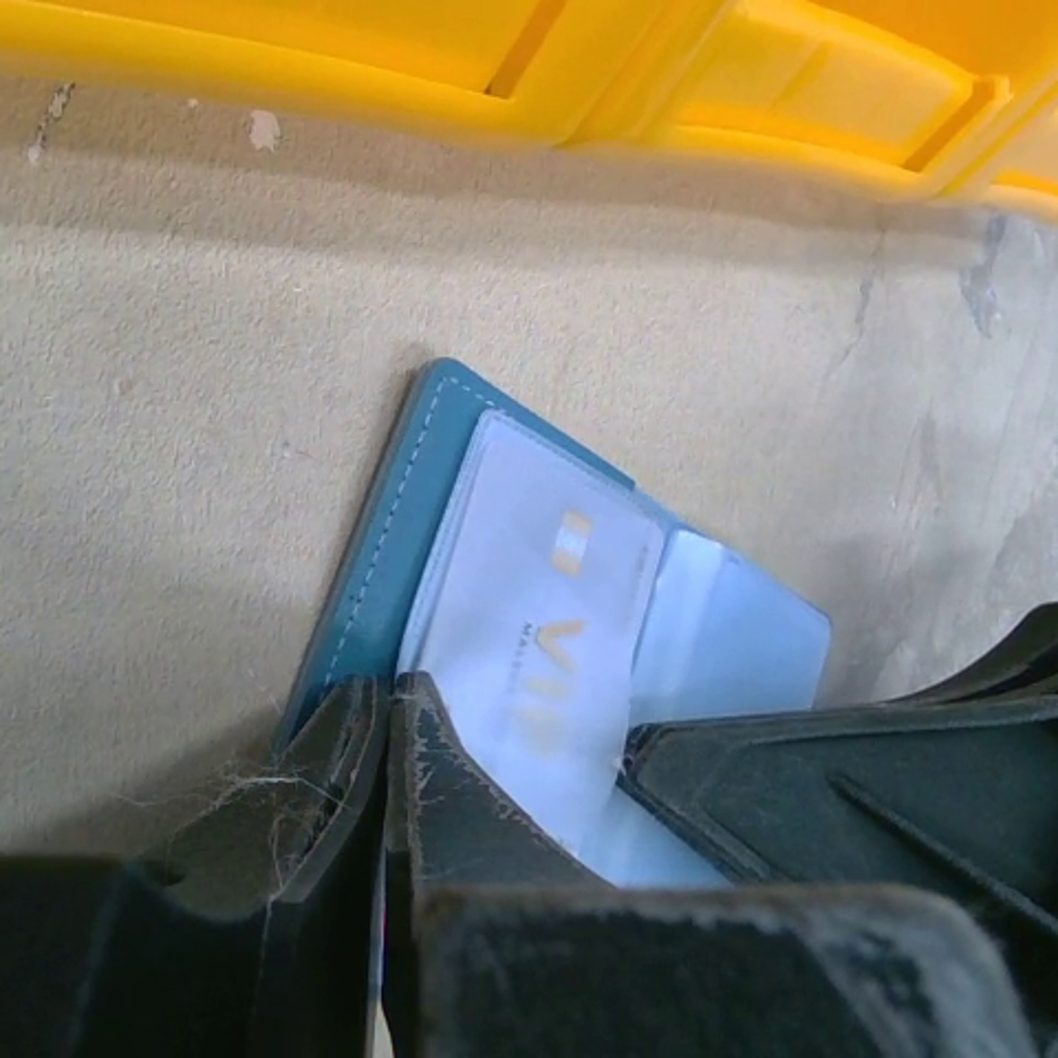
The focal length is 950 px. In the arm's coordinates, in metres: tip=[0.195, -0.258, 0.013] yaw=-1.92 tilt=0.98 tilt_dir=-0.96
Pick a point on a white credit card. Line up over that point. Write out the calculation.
White credit card: pixel (530, 607)
Spot straight below the gripper: (353, 687)
Offset right in the image ≈ 0.035 m
Offset up in the image ≈ 0.010 m
Image right, in the arm's axes = (cos(yaw), sin(yaw)) = (cos(-1.92), sin(-1.92)) = (-0.342, -0.940)
Image up, in the arm's axes = (-sin(yaw), cos(yaw)) = (0.940, -0.342)
Move = offset right × image right + offset up × image up = 0.035 × (-0.342, -0.940) + 0.010 × (0.940, -0.342) = (-0.003, -0.036) m
New position = tip + move = (0.195, -0.258) + (-0.003, -0.036) = (0.192, -0.294) m
Distance to move = √((-0.003)² + (-0.036)²) = 0.036 m
Lined up before the move (within 0.02 m)? 0.036 ≥ 0.02, so no
